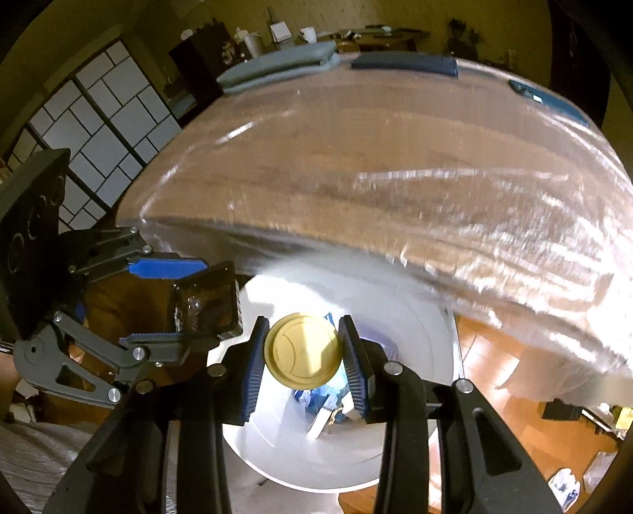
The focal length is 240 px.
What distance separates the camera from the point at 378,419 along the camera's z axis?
0.064 meters

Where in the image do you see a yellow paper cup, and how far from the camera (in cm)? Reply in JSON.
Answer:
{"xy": [303, 348], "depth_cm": 10.0}

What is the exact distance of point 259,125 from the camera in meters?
0.238

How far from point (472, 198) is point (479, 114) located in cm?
13.3

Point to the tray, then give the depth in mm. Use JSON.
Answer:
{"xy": [206, 301], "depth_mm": 150}

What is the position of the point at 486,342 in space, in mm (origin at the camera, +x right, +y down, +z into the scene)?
(758, 322, 771)

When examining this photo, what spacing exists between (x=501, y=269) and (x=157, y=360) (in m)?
0.182

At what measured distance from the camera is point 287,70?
0.297 meters

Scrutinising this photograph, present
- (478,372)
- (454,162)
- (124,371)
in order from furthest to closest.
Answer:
(478,372)
(454,162)
(124,371)

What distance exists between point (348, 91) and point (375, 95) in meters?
0.036

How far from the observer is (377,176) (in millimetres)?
149

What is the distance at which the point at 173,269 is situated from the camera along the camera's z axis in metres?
0.162

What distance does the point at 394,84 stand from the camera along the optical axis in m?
0.218

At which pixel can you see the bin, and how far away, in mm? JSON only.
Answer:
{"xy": [415, 316], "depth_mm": 247}

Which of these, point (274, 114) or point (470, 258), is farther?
point (274, 114)

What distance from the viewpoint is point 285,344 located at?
0.328 feet

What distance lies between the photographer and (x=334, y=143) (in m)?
0.180

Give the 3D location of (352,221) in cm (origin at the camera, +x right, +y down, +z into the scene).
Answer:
(2.7, -2.6, 13.8)

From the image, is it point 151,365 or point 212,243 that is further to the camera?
point 212,243

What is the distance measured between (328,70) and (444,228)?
33.5 cm
